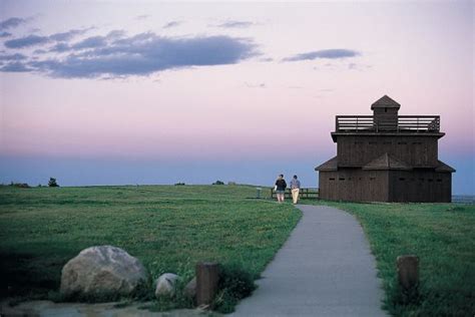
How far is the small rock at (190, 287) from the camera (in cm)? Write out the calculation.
Endpoints: (193, 277), (192, 297)
Actual span: about 36.2 cm
Span in the image = sqrt((193 - 192)^2 + (297 - 277)^2) = 20 px
Focal length: about 650 px
Distance = focal length * actual span / span in the image = 650 * 36.2 / 20 = 1176.5 cm
